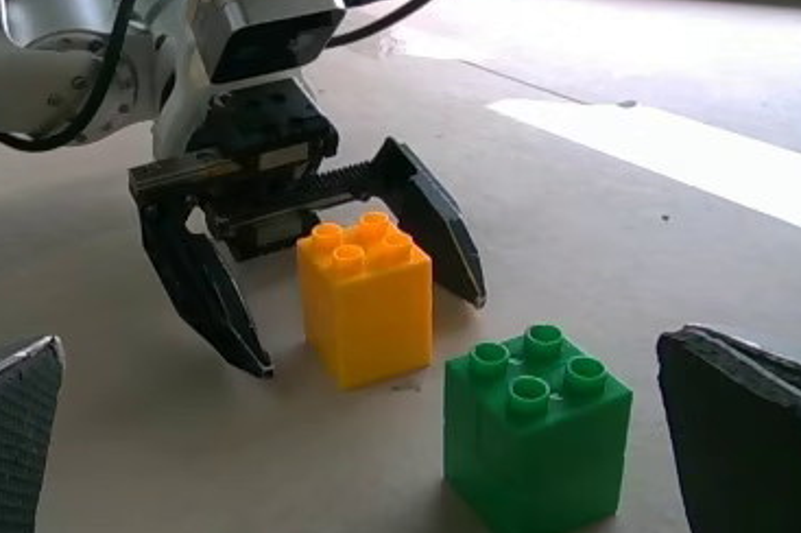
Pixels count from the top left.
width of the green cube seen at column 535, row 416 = 2 inches.
